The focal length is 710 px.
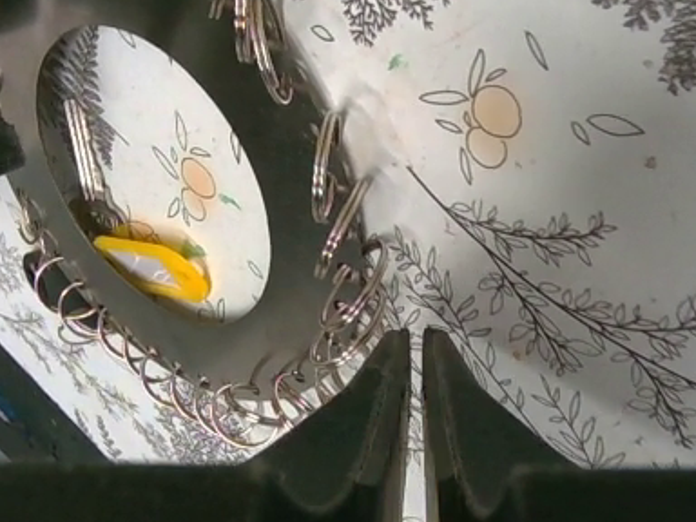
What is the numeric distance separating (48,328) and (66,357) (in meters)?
0.014

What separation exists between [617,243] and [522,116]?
28 millimetres

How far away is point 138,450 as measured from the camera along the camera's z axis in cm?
31.1

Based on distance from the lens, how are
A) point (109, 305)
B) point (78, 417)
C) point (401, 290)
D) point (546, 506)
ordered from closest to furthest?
point (546, 506), point (401, 290), point (109, 305), point (78, 417)

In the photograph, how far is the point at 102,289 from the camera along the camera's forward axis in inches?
9.73

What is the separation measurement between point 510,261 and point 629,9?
0.054m

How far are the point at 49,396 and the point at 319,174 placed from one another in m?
0.248

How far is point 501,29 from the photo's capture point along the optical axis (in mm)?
118

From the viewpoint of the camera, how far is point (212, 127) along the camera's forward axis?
0.180 metres

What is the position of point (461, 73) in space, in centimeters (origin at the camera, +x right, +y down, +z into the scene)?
(2.1, -3.4, 12.7)

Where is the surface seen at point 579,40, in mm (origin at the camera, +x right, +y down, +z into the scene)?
(37, -35, 110)

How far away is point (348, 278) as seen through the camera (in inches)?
6.61

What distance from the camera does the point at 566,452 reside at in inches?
3.20

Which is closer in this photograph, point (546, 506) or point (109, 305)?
point (546, 506)

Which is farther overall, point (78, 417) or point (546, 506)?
point (78, 417)

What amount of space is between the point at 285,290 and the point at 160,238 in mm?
54

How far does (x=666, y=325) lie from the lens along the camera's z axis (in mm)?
123

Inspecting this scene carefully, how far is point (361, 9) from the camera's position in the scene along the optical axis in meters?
0.135

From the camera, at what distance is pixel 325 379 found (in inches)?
7.74

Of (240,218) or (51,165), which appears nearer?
(240,218)

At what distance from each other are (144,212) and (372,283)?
88 millimetres

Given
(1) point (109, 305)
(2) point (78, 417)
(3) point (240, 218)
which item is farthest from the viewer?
(2) point (78, 417)

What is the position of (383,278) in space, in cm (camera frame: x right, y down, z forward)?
(0.8, 0.4, 16.3)
